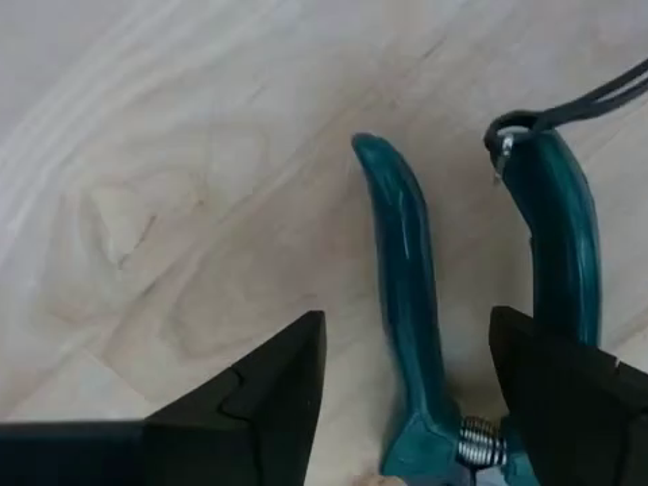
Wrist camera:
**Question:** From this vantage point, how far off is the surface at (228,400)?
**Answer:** Around 6.5 cm

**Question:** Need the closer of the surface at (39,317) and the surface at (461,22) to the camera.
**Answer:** The surface at (461,22)

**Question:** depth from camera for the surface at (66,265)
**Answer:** Around 12.0 cm

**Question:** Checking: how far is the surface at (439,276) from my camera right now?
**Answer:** Around 11.4 cm

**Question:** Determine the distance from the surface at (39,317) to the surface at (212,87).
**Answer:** Around 7.9 cm

